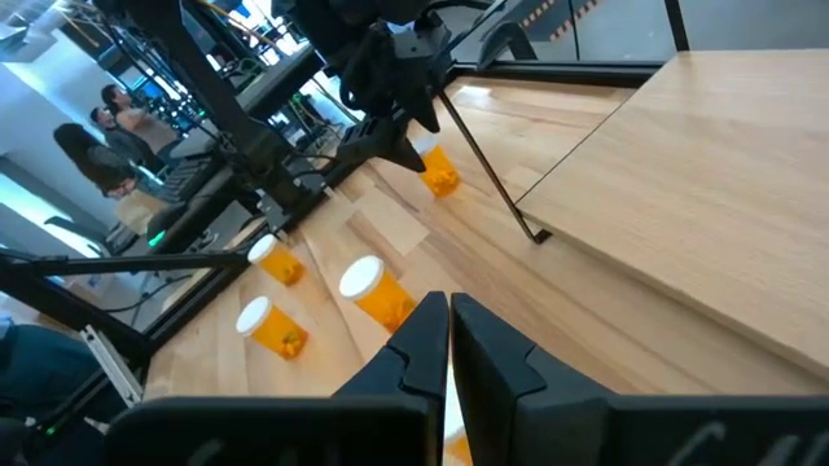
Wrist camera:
Where along the depth axis is the white cap at [364, 273], counting from the camera? Answer in cm. Format: JSON
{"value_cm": 36.8}

right of the claw: the white cap at [364, 273]? Format: JSON
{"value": false}

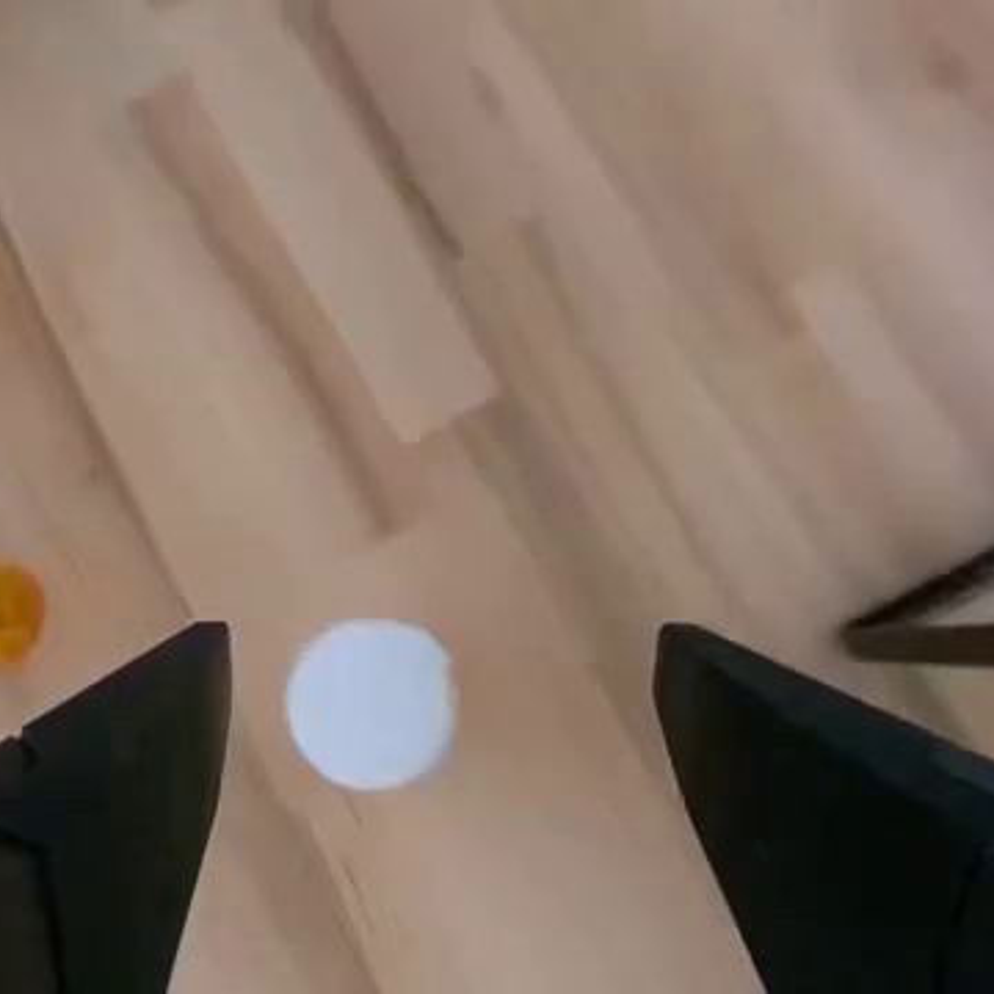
Where along the depth axis is the round white cap at [371, 688], counting from the camera? Answer in cm. Format: JSON
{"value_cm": 24.0}

right of the claw: the round white cap at [371, 688]? Format: JSON
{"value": false}

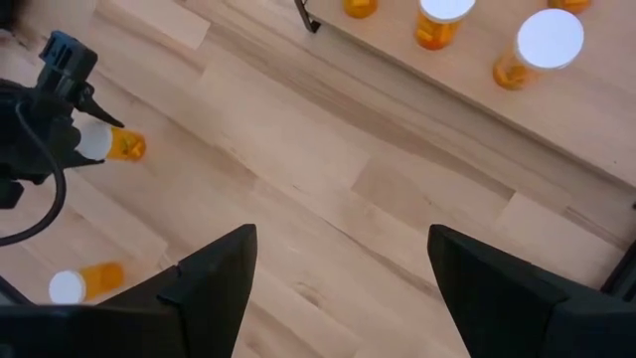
Where along the depth axis is the round white cap at [67, 286], counting from the camera? Answer in cm. Format: JSON
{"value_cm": 37.1}

right of the claw: the round white cap at [67, 286]? Format: JSON
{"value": false}

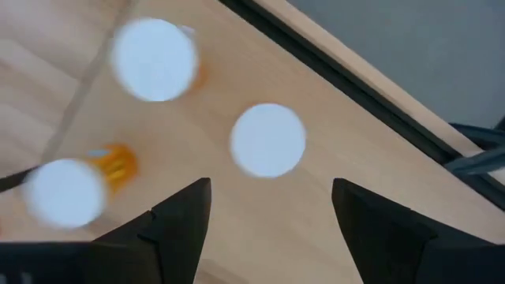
Where along the depth axis is the round white cap at [267, 142], counting from the camera? Answer in cm. Format: JSON
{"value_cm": 16.1}

